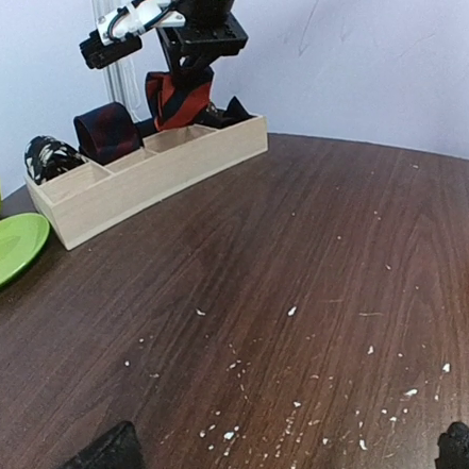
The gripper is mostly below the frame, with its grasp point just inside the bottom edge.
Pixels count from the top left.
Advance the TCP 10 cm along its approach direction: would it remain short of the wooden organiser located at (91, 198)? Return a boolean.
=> true
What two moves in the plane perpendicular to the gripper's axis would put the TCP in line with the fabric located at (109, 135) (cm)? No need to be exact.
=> left: 23 cm and up: 7 cm
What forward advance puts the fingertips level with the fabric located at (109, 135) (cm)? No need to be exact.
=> 36 cm
